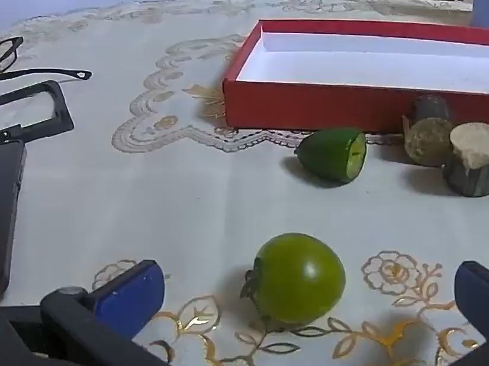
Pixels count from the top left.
The answer for where the cut green fruit at (334, 155) is vertically in the image relative to the red box at (308, 67) is down.
the depth move for the red box at (308, 67) to reach the cut green fruit at (334, 155), relative to the camera, is closer
